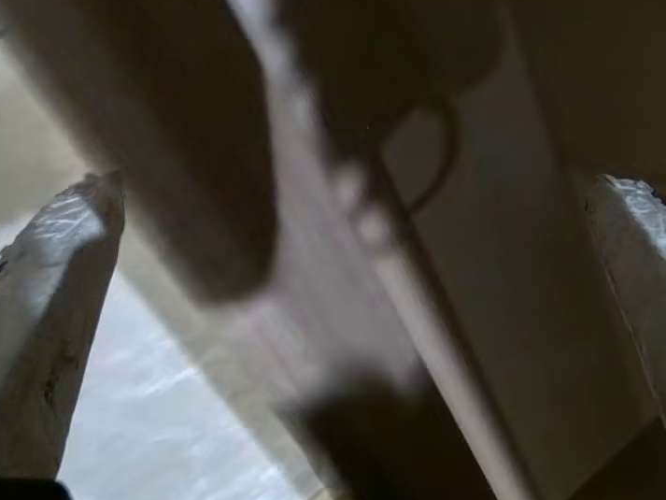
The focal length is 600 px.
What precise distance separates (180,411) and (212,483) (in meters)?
0.092

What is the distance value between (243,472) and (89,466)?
0.489ft

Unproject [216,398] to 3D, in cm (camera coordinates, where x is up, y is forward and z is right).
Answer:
(-13.6, 55.8, -10.8)

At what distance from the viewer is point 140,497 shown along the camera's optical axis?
1.819 ft

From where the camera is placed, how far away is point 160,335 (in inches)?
20.21

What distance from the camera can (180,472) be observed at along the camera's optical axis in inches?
22.29

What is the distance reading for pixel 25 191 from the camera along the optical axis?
424 mm

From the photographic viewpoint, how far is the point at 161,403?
533 mm

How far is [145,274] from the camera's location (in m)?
0.498

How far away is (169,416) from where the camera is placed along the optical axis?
54.2 cm

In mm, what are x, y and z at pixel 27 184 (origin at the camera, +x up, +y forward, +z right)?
(47, 423, -219)

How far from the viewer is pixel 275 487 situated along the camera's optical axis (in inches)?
24.59

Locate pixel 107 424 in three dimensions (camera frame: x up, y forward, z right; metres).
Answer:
(-0.149, 0.516, -0.193)

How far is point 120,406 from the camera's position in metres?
0.516
